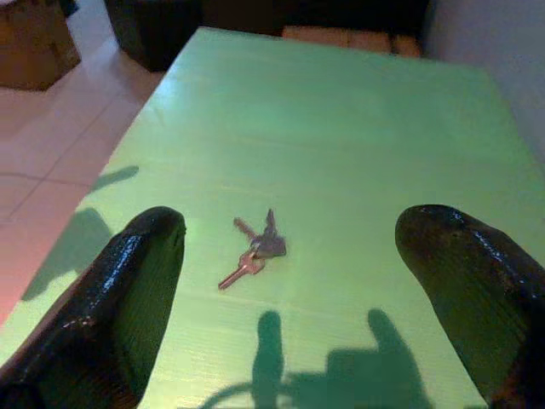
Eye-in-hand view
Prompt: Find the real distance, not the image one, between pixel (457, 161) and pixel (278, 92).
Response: 0.210 m.

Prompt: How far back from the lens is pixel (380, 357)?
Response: 0.213 m.

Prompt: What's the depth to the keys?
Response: 0.260 m.

